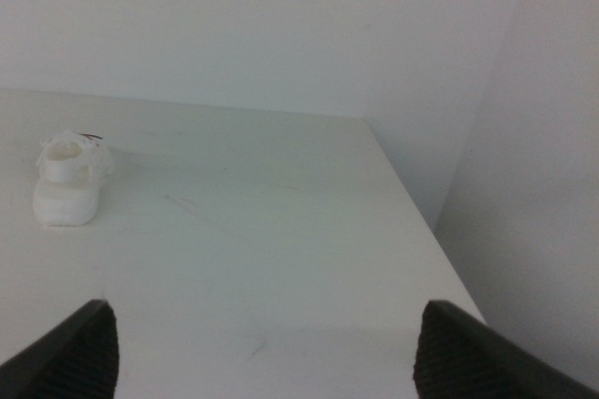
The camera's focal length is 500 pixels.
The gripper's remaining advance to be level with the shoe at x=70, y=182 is 11 inches.
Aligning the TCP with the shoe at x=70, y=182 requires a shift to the left.
